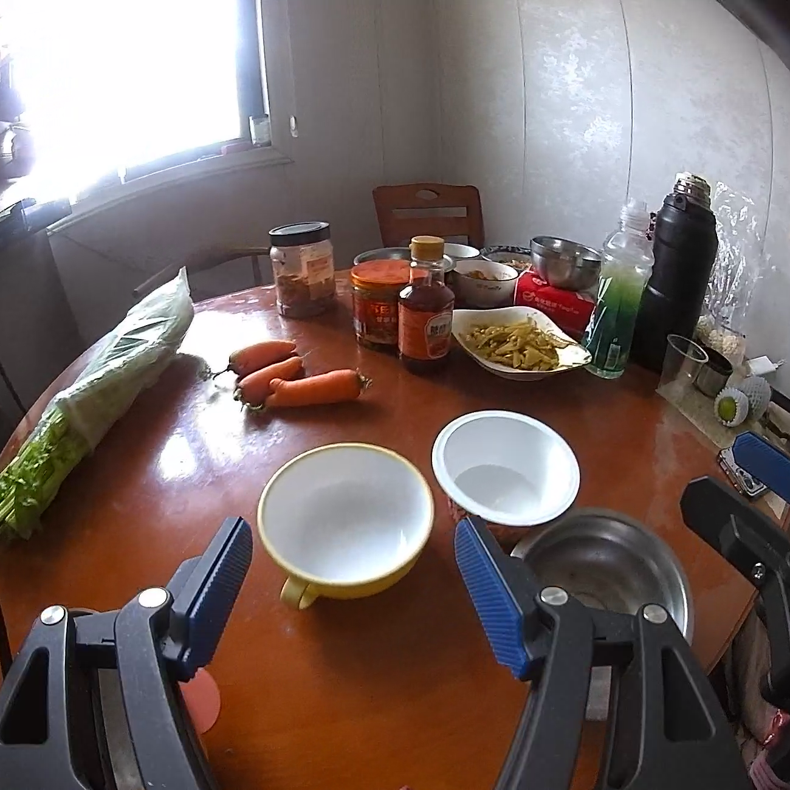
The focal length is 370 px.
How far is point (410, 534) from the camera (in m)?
0.245
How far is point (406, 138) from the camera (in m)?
1.147
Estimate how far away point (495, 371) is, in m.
0.398
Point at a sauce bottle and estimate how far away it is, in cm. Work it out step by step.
Location: (426, 302)
Edges: (398, 304), (453, 304)
Apparent span = 453 − 398 = 55 px
True span ≈ 5.9 cm
Distance from the camera = focal length × true span / apparent span = 370 × 5.9 / 55 = 39.7 cm
